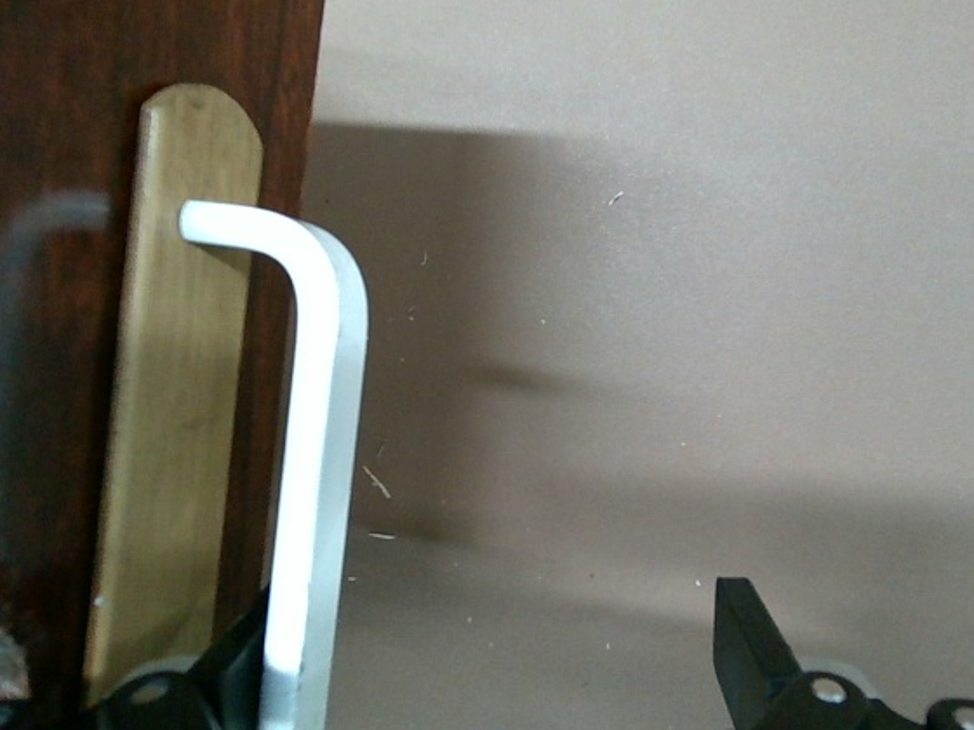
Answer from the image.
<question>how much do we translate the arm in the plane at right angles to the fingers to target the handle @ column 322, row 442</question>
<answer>Left: 2.7 cm / up: 5.2 cm.</answer>
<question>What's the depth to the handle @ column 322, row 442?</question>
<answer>10.5 cm.</answer>
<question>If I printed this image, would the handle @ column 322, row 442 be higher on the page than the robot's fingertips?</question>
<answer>Yes.</answer>
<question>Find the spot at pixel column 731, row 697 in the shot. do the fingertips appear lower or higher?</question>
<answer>Higher.</answer>
